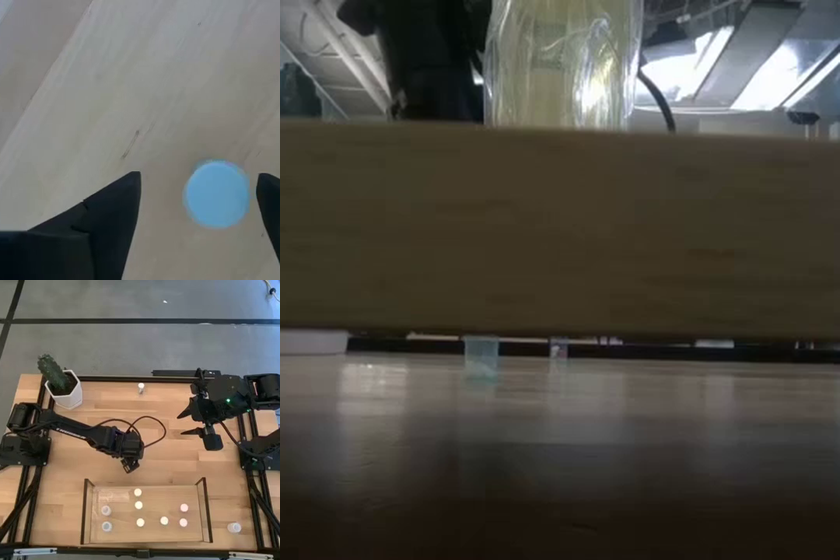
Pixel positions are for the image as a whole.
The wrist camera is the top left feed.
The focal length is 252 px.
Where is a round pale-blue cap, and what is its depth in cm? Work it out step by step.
Location: (218, 195)
Opposite edges: (216, 159), (216, 228)
Size in pixels = 228 − 159 = 69 px
Physical size ≈ 2.7 cm
Distance = focal length × physical size ÷ size in pixels = 252 × 2.7 ÷ 69 = 9.9 cm
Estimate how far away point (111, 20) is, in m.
0.165
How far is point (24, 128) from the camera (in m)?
0.171
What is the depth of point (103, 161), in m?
0.167
